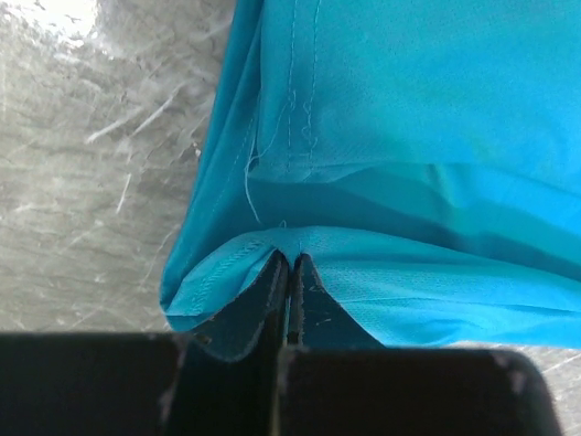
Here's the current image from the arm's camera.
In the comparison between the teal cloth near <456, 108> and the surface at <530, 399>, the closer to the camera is the surface at <530, 399>.
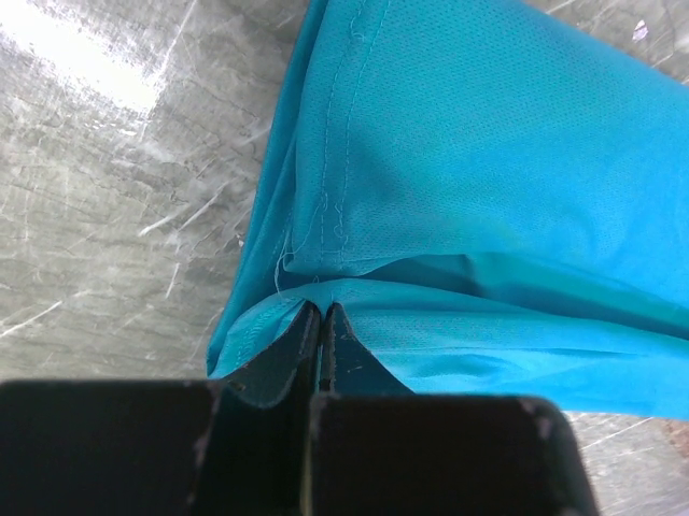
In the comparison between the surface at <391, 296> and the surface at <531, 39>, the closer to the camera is the surface at <531, 39>.
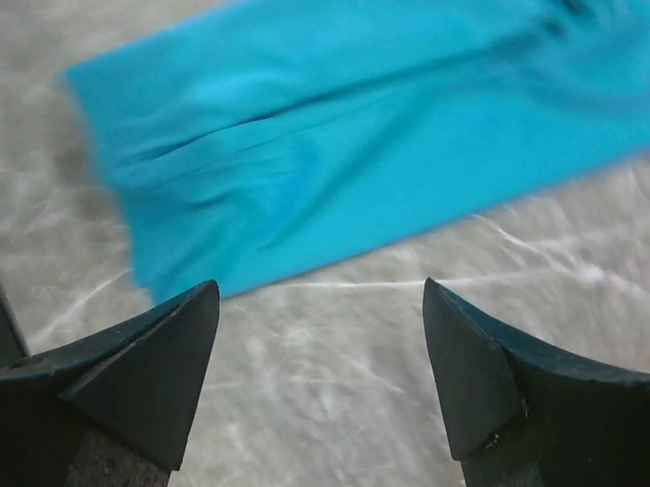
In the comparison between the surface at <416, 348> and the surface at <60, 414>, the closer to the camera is the surface at <60, 414>.
